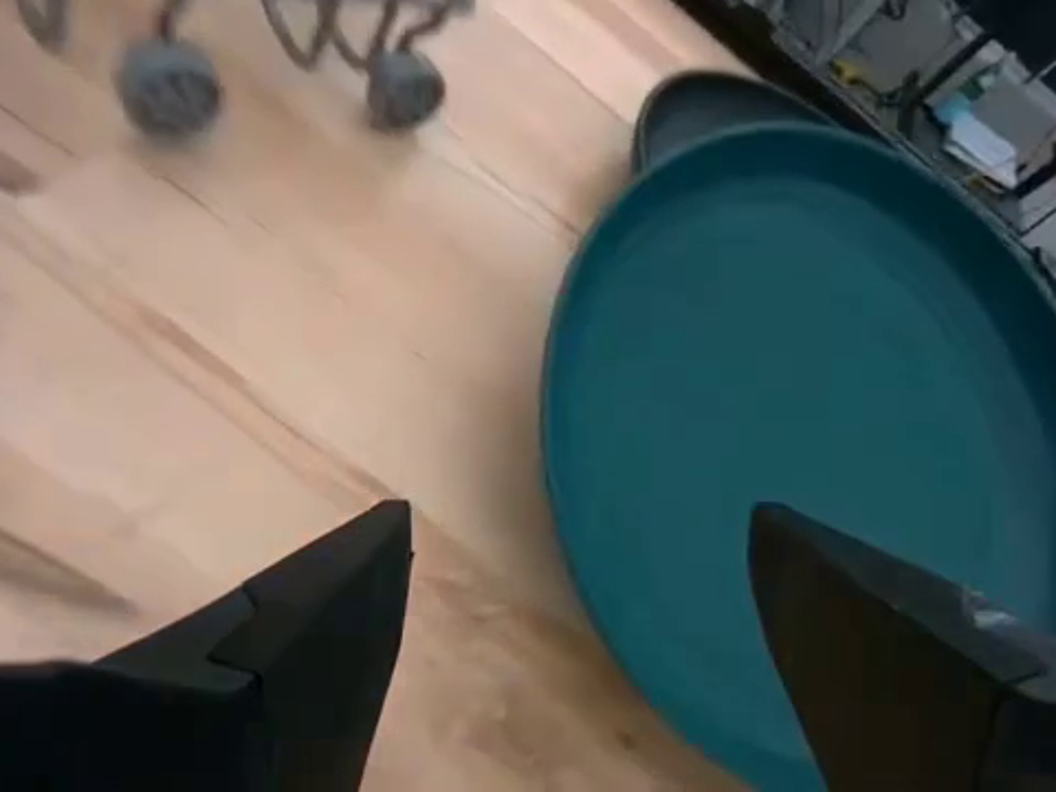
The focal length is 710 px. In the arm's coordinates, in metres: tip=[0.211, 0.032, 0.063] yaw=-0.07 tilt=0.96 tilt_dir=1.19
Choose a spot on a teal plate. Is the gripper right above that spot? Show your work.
Teal plate: pixel (819, 441)
Where the gripper would land: (426, 629)
Error right in the image ≈ 0.114 m
Error up in the image ≈ 0.062 m
Image right, in the arm's axes = (cos(yaw), sin(yaw)) = (cos(-0.07), sin(-0.07)) = (0.998, -0.070)
Image up, in the arm's axes = (-sin(yaw), cos(yaw)) = (0.070, 0.998)
Move = error right × image right + error up × image up = 0.114 × (0.998, -0.070) + 0.062 × (0.070, 0.998) = (0.118, 0.054) m
Target = tip + move = (0.211, 0.032) + (0.118, 0.054) = (0.329, 0.086) m
Distance to move = √(0.118² + 0.054²) = 0.130 m
Lined up (within 0.02 m)? 0.130 ≥ 0.02, so no
